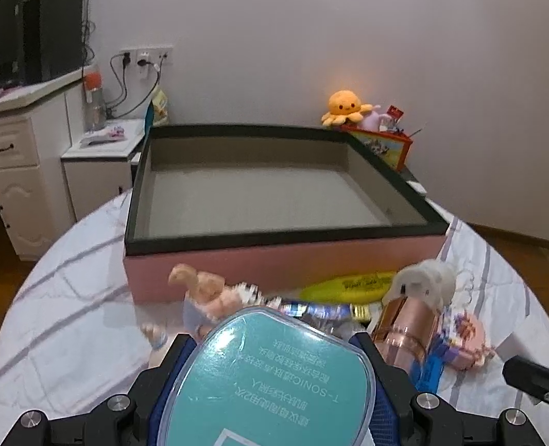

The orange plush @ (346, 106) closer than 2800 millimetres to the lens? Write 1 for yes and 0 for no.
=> 1
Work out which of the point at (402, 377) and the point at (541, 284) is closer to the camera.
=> The point at (402, 377).
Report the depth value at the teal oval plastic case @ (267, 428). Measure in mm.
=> 69 millimetres.
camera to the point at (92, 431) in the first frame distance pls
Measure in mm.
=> 55 millimetres.
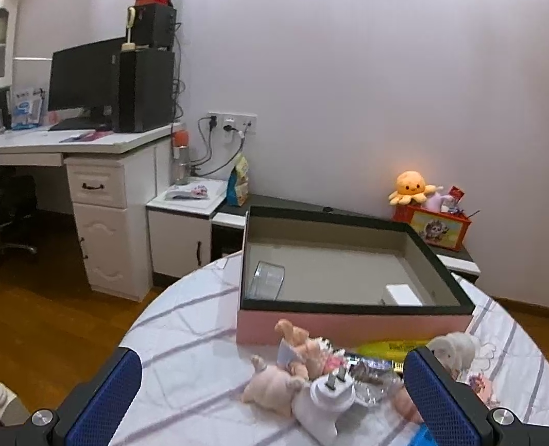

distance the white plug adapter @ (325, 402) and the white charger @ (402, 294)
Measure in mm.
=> 216 millimetres.
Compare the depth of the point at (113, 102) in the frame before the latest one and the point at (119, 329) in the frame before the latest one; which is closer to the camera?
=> The point at (119, 329) in the frame before the latest one.
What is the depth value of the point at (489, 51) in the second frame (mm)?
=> 1099 millimetres.
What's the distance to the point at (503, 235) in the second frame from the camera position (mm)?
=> 1429 millimetres.
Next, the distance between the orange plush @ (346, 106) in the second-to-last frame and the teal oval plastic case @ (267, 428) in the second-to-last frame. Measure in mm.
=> 1280 millimetres.
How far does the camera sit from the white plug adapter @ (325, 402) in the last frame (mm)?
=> 211 millimetres.
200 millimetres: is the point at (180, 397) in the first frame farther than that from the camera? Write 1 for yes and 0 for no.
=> 0
